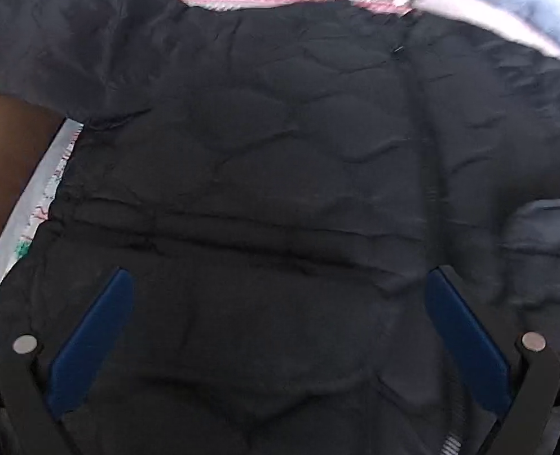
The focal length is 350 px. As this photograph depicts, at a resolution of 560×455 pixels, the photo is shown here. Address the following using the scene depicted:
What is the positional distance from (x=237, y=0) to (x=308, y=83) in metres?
0.26

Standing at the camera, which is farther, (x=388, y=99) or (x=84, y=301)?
(x=388, y=99)

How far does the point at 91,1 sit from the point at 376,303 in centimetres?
35.3

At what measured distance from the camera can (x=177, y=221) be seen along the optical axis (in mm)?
221

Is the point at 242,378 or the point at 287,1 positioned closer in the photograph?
the point at 242,378

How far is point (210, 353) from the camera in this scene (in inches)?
6.65

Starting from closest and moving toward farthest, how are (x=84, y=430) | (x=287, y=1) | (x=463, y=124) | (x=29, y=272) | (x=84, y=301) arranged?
(x=84, y=301) < (x=84, y=430) < (x=29, y=272) < (x=463, y=124) < (x=287, y=1)

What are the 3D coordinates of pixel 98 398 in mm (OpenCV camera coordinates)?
(-94, 94, 150)

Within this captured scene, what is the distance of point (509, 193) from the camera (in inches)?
9.08

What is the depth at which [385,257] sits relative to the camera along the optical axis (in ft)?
0.68

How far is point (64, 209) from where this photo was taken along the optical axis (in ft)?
0.75

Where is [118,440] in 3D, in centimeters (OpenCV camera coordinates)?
(-8.1, 11.3, 14.0)

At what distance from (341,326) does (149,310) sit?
104mm

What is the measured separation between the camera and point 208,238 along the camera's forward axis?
21.6 centimetres

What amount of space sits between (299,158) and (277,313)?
0.11m

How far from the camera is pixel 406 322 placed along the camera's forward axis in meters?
0.18

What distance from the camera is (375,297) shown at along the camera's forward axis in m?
0.19

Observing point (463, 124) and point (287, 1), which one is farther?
point (287, 1)

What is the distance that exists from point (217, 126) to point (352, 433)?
0.23 metres

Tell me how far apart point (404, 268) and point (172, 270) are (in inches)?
5.43

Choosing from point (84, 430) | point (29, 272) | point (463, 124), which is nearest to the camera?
point (84, 430)

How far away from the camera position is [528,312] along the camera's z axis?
0.576ft

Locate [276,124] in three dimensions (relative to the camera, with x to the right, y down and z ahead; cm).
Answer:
(-0.3, -7.9, 25.8)
